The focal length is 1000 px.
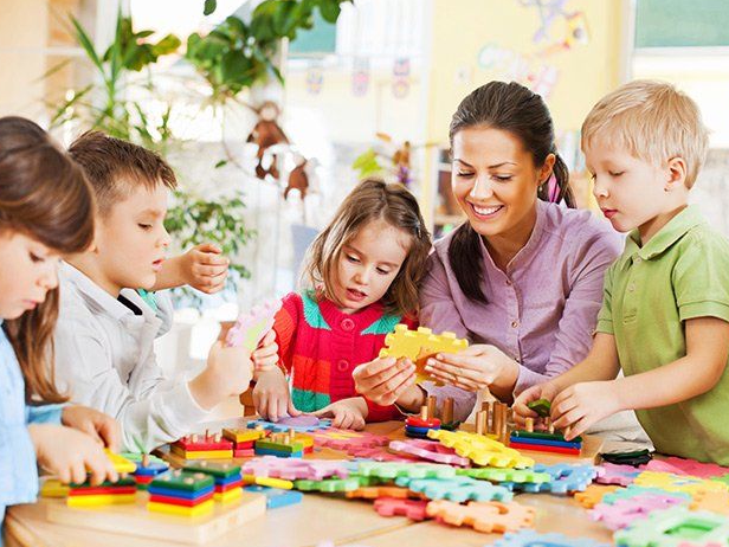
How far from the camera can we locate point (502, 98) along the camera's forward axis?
6.89ft

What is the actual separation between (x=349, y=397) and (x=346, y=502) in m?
0.85

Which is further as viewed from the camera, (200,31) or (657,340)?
(200,31)

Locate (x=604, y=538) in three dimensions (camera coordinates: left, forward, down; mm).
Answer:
(-293, 1228, 324)

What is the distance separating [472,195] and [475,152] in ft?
0.30

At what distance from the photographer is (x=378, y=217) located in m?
2.20

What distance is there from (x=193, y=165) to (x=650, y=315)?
419 centimetres

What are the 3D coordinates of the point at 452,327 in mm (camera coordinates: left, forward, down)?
(-191, 2171, 117)

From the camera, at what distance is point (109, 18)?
5.87 meters

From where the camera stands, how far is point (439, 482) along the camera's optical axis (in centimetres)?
138

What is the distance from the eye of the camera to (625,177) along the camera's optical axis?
176 centimetres

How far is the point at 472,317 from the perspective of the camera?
7.16 feet

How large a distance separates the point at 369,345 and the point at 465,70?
3.18 metres

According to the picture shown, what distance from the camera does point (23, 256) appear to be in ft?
4.04

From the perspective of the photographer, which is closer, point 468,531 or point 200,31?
point 468,531

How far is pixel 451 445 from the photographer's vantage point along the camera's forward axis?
1.57 meters

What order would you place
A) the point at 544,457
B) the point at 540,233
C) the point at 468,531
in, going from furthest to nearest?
1. the point at 540,233
2. the point at 544,457
3. the point at 468,531

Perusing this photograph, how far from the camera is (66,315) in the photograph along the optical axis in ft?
5.36

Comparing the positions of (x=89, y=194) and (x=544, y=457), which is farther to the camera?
(x=544, y=457)

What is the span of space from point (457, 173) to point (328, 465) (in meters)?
0.86

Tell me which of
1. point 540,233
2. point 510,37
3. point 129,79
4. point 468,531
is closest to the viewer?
point 468,531

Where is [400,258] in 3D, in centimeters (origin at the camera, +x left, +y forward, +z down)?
(-8, 218, -3)

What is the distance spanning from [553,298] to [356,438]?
0.63 meters
